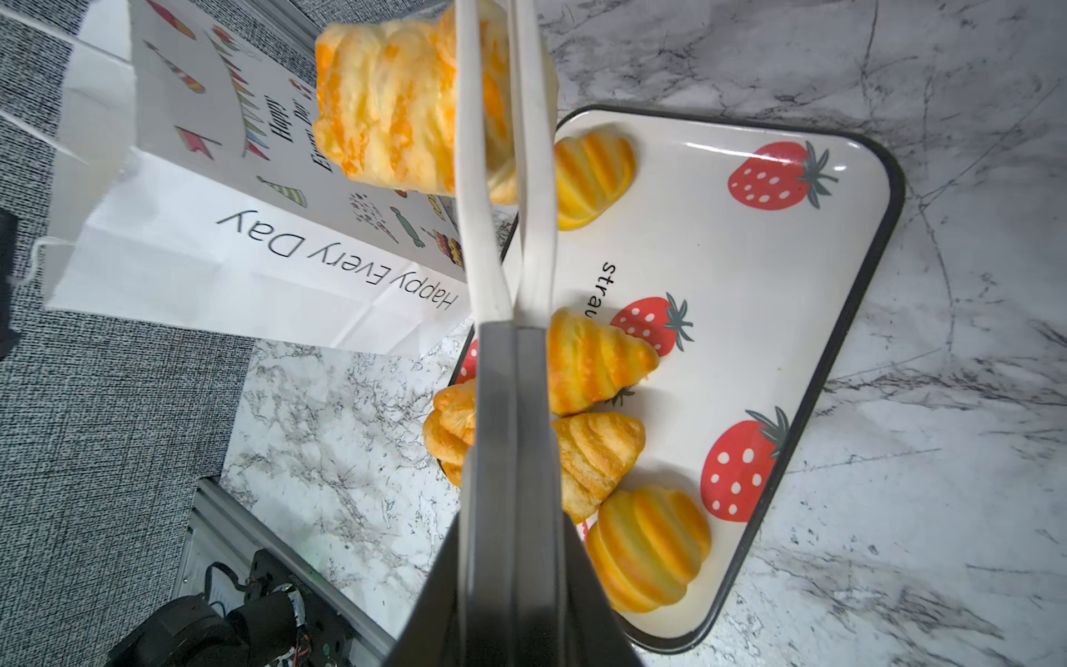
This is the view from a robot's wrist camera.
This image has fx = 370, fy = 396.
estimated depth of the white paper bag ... 0.18 metres
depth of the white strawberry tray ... 0.28 metres
